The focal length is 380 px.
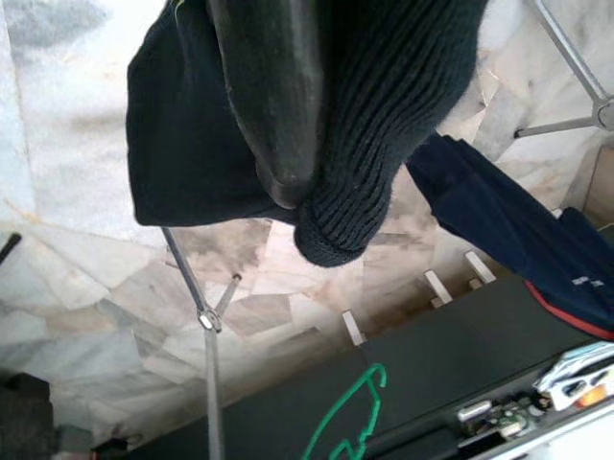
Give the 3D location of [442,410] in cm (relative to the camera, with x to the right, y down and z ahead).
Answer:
(42.5, 55.9, 122.1)

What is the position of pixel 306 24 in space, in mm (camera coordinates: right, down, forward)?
(-1, -37, 67)

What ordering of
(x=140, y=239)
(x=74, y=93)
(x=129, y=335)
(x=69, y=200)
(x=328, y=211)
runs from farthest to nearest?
(x=129, y=335) > (x=140, y=239) > (x=69, y=200) > (x=74, y=93) > (x=328, y=211)

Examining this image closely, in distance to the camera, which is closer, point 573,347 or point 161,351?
point 573,347

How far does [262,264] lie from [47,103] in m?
0.760

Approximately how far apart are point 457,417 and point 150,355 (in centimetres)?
114.9

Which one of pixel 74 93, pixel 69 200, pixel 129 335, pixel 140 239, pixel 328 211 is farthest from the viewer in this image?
pixel 129 335

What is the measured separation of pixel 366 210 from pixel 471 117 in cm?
125.1

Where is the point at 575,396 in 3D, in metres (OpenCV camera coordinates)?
(0.915, 0.554, 1.317)

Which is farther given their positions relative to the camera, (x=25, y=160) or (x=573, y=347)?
(x=573, y=347)

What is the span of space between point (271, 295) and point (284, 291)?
5.0cm

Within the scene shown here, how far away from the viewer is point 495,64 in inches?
42.28

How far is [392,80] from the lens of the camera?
0.217 ft

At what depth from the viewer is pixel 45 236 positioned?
3.339 feet

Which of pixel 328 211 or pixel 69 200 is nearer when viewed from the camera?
pixel 328 211

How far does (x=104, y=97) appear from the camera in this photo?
833 millimetres

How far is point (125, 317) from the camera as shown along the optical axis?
1317 mm

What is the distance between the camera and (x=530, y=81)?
114.9cm

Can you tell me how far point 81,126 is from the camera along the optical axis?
0.859m

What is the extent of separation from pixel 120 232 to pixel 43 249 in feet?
0.671

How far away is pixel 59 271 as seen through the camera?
3.634 ft

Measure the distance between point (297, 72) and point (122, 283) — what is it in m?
1.293

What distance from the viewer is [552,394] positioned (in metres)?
1.341
